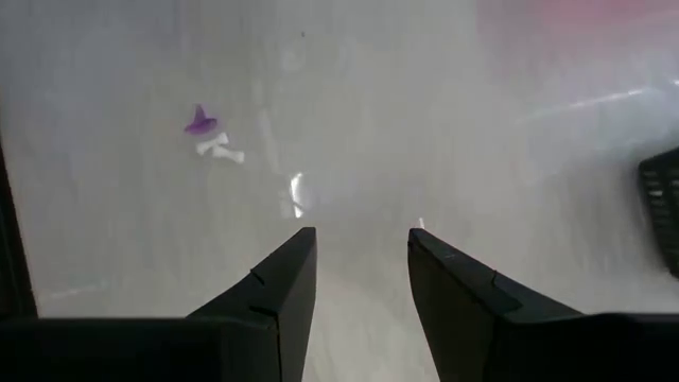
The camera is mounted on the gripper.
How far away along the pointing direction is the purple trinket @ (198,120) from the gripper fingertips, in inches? 6.7 in
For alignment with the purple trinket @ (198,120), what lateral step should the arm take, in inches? left 4.6 in
